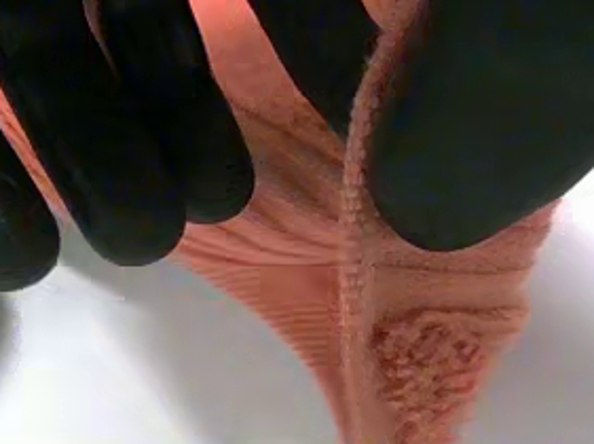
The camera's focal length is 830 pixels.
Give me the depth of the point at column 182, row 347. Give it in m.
Its depth is about 0.244m.
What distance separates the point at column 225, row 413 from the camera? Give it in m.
It's roughly 0.236m from the lens.
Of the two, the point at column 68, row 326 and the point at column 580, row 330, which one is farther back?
The point at column 68, row 326 is more distant.
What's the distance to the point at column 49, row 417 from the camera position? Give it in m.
About 0.247m.
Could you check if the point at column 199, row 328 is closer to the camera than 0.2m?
no
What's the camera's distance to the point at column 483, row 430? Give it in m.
The depth is 0.217m.
